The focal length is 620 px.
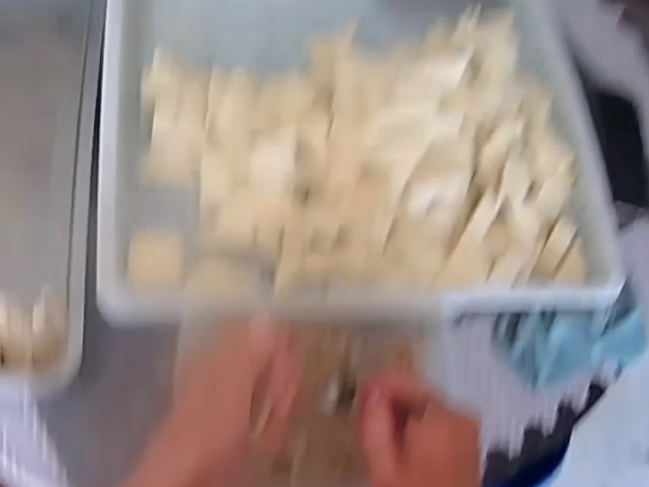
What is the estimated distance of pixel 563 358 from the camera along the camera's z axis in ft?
1.745

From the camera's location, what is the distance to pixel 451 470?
361mm

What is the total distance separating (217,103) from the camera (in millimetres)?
534

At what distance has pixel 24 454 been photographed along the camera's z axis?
1.449 ft

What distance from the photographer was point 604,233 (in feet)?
1.809

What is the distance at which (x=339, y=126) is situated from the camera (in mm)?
512

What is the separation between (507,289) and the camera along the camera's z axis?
0.518 metres
